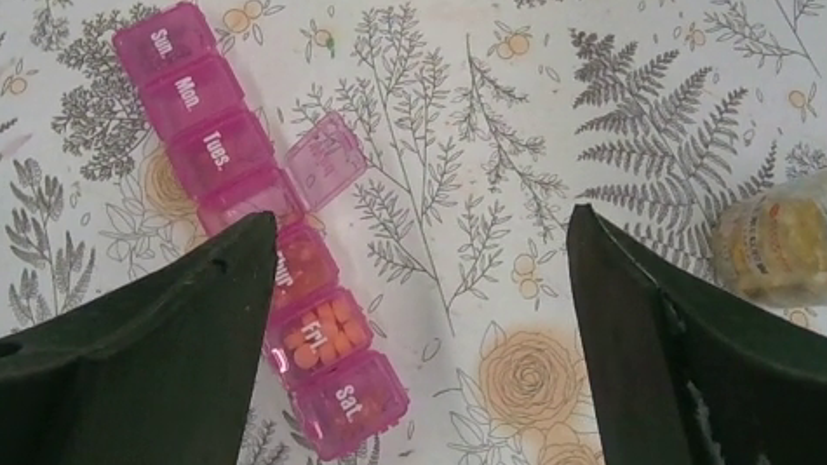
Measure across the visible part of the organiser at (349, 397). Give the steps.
Real size ≈ 19.5 cm
Edges: (190, 3), (396, 420)
Size in the image = sqrt((396 - 190)^2 + (420 - 3)^2) = 465 px
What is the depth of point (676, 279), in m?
0.105
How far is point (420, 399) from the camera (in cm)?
28.2
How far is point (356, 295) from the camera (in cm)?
29.3
